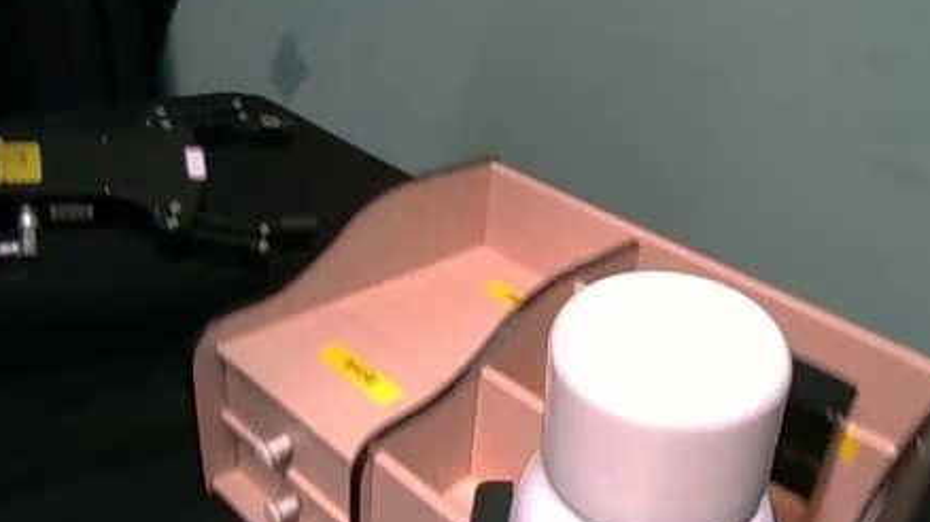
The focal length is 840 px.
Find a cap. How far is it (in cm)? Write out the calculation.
Location: (669, 368)
Endpoints: (547, 397), (780, 416)
Span in pixels = √((780 − 547)² + (416 − 397)²) = 234 px
True span ≈ 3.2 cm
Distance = focal length × true span ÷ span in pixels = 840 × 3.2 ÷ 234 = 11.5 cm
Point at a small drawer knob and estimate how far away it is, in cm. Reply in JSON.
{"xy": [283, 512], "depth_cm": 37.3}
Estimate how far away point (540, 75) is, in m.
0.66
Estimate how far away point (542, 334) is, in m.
0.38
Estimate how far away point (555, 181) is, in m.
0.68
